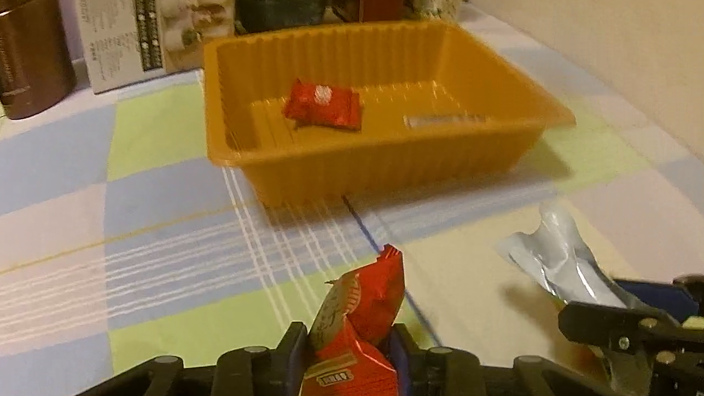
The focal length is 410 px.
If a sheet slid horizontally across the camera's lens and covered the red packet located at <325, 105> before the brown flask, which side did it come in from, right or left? right
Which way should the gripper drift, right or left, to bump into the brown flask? left
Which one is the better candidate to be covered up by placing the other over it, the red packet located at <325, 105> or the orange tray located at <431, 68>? the red packet
